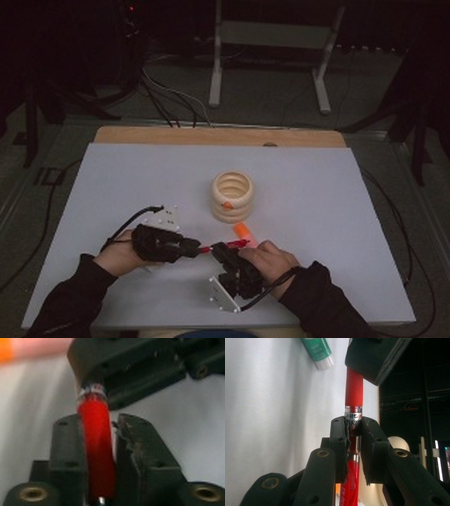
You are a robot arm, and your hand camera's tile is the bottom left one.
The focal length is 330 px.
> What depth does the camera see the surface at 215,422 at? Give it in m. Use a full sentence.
Seen from the camera, the surface at 215,422 lies at a depth of 0.243 m.
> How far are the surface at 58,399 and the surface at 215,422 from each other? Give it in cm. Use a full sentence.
The 3D distance between the surface at 58,399 and the surface at 215,422 comes to 11.1 cm.
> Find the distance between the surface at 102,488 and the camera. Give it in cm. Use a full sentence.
The distance from the camera to the surface at 102,488 is 8.9 cm.
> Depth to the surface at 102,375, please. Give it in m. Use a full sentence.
Seen from the camera, the surface at 102,375 lies at a depth of 0.108 m.
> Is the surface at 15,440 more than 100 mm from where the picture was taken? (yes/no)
Yes.
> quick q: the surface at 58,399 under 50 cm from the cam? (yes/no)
Yes.
